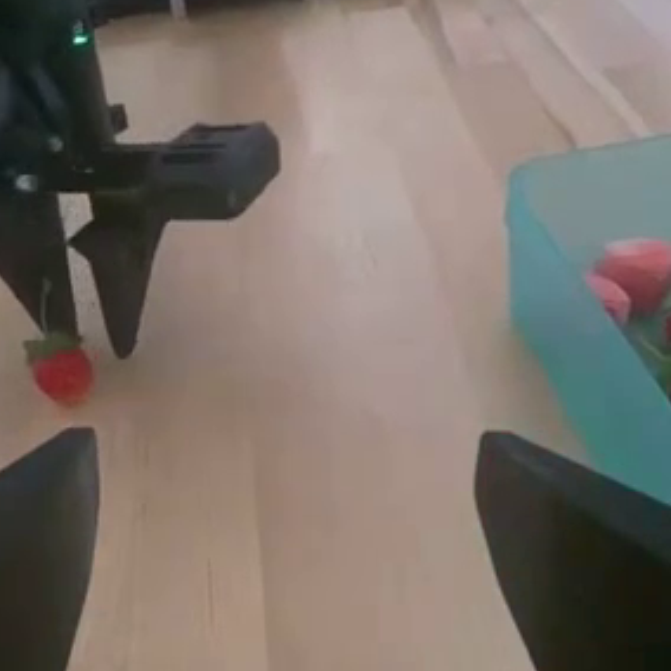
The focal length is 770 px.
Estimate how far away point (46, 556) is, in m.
0.082
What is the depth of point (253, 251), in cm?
39.5
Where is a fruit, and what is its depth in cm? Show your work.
Position in the image: (639, 263)
Edge pixels: (617, 242), (667, 292)
Size in pixels = √((667 - 617)² + (292 - 242)²) = 71 px
Actual size ≈ 2.8 cm
Distance = focal length · actual size / size in pixels = 770 · 2.8 / 71 = 30.4 cm
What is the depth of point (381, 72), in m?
0.512
